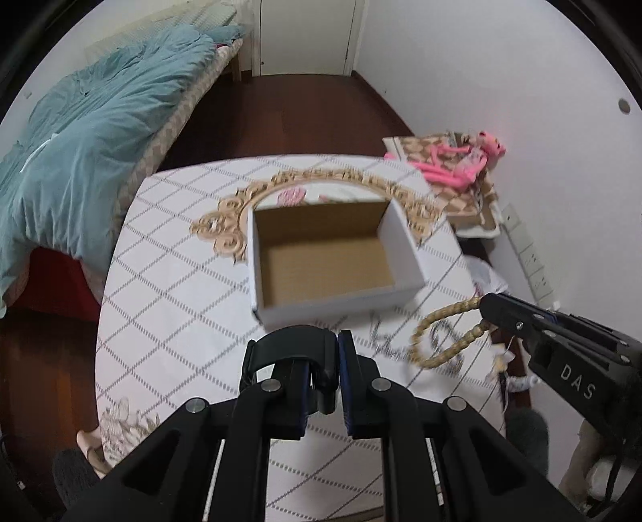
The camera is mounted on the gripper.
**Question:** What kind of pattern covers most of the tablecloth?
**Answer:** It has a diamond lattice of crisscrossing grey lines on a white background.

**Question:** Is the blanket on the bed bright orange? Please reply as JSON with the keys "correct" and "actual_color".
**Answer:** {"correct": false, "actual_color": "light blue-teal"}

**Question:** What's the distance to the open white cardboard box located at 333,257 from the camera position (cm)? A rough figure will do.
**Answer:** 33 cm.

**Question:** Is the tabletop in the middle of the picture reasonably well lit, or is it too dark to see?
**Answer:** Reasonably well lit

